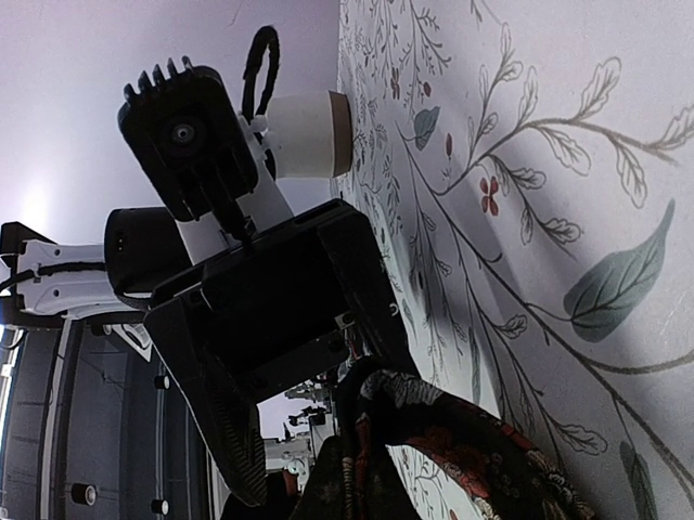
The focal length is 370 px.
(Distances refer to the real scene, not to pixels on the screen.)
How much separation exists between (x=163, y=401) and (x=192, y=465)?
812 millimetres

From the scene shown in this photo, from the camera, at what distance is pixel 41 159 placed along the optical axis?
0.47 meters

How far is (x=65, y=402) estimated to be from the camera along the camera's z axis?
2.27 metres

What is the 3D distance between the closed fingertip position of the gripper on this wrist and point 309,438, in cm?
110.8

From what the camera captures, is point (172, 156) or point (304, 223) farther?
point (304, 223)

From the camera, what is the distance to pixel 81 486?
1964 mm

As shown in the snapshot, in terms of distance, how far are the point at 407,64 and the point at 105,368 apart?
12.862 ft

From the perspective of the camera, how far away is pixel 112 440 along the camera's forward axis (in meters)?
2.69

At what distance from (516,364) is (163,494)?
14.074 ft

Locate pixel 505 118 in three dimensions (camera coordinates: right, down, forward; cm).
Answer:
(4.1, -3.6, 8.6)

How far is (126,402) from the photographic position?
3.10m

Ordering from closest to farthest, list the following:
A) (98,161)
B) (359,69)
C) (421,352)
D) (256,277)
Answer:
1. (256,277)
2. (421,352)
3. (359,69)
4. (98,161)

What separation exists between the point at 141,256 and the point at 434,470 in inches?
7.92

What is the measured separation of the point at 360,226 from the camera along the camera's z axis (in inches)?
5.41

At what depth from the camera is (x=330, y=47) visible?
0.43 m

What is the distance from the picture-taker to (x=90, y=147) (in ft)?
1.58

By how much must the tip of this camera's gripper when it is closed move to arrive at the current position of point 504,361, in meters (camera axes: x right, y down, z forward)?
(0.044, -0.022, 0.005)

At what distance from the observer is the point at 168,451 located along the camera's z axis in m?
3.37

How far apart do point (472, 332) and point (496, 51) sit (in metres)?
0.09

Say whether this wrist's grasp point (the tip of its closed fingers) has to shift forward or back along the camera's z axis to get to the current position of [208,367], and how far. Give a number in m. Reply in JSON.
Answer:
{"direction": "forward", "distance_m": 0.029}

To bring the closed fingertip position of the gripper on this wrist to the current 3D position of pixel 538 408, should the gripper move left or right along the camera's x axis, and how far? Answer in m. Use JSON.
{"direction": "right", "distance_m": 0.047}

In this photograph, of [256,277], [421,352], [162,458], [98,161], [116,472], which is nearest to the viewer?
[256,277]

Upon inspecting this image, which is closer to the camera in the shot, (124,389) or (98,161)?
(98,161)

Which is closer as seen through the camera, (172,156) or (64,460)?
(172,156)

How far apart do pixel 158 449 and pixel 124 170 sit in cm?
387.4

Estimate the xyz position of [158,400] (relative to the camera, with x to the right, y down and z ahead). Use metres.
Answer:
(-2.123, 1.601, 3.551)

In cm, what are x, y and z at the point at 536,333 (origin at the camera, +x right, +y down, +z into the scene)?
(4.6, 1.9, 8.2)
